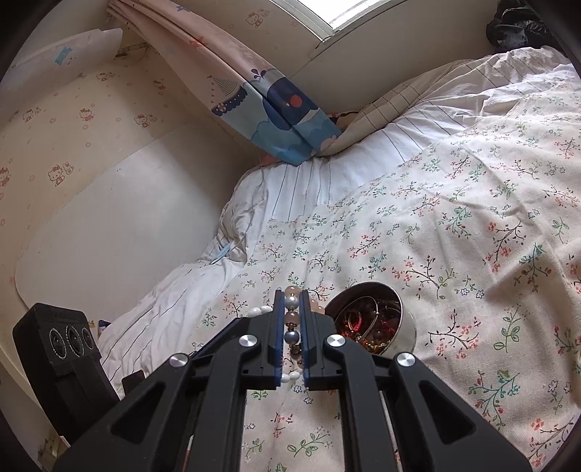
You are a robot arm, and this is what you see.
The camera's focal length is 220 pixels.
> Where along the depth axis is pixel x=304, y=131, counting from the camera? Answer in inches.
33.1
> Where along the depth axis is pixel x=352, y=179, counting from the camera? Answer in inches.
23.1
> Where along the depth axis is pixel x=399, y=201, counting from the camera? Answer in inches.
13.9
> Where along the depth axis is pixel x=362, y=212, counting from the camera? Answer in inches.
16.1
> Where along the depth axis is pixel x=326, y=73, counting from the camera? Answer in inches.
30.8
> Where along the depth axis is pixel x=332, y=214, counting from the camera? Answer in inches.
21.5
